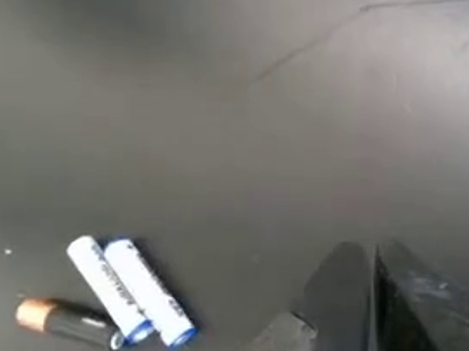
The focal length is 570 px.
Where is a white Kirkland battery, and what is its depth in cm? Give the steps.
Position in the image: (158, 304)
Opposite edges: (113, 242), (185, 342)
Span in the image = √((185 - 113)² + (342 - 242)²) = 123 px
True span ≈ 4.3 cm
Distance from the camera = focal length · true span / span in the image = 570 · 4.3 / 123 = 19.9 cm
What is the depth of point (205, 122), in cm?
20.3
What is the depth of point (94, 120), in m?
0.22
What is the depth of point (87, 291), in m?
0.21
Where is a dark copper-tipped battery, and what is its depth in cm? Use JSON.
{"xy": [44, 315], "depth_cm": 20.3}
